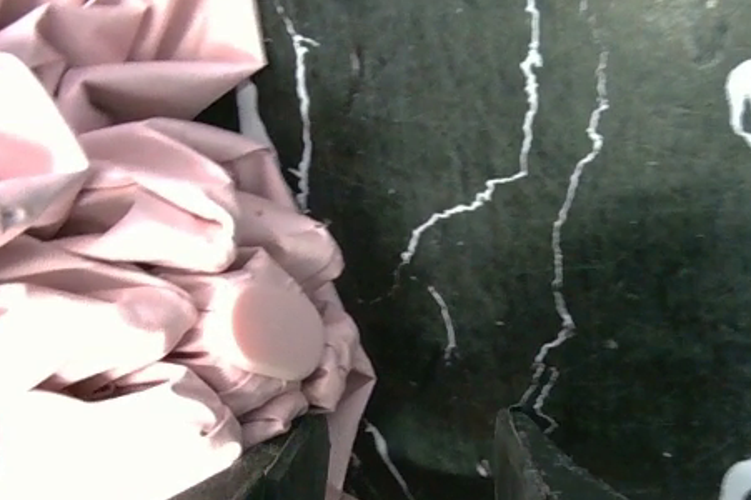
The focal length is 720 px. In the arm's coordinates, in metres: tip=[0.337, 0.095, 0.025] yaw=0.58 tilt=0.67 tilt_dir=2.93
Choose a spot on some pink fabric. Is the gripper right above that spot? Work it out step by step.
Pink fabric: pixel (44, 320)
Where the gripper would land: (434, 401)
Gap right in the image ≈ -0.041 m
Gap up in the image ≈ 0.032 m
Image right, in the arm's axes = (cos(yaw), sin(yaw)) = (cos(0.58), sin(0.58)) = (0.836, 0.548)
Image up, in the arm's axes = (-sin(yaw), cos(yaw)) = (-0.548, 0.836)
Move = gap right × image right + gap up × image up = -0.041 × (0.836, 0.548) + 0.032 × (-0.548, 0.836) = (-0.052, 0.004) m
Target = tip + move = (0.337, 0.095) + (-0.052, 0.004) = (0.285, 0.099) m
Distance to move = √((-0.052)² + 0.004²) = 0.052 m
Lined up (within 0.02 m)? 0.052 ≥ 0.02, so no
